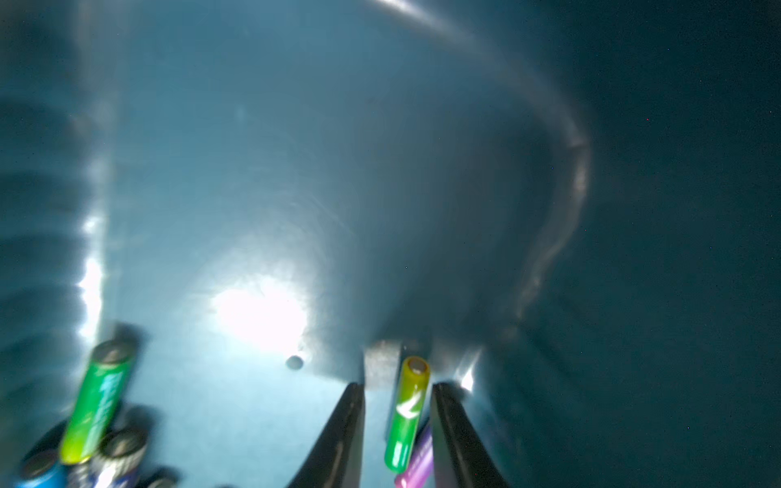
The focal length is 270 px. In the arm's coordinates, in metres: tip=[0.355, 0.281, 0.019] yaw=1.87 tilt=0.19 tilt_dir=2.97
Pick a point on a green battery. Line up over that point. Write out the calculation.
Green battery: at (406, 416)
Where the gripper would land: (391, 391)
Error right in the image: about 0.005 m
Error up in the image: about -0.007 m
Image right, in the arm's axes = (cos(yaw), sin(yaw)) = (cos(1.87), sin(1.87)) = (-0.295, 0.956)
Image up, in the arm's axes = (-sin(yaw), cos(yaw)) = (-0.956, -0.295)
Move = error right * image right + error up * image up = 0.005 * (-0.295, 0.956) + (-0.007) * (-0.956, -0.295) = (0.005, 0.007) m
New position = tip + move = (0.355, 0.281) + (0.005, 0.007) = (0.360, 0.288) m
Length of the move = sqrt(0.005^2 + 0.007^2) = 0.009 m
Lined up before moving (within 0.02 m)? 0.009 < 0.02, so yes
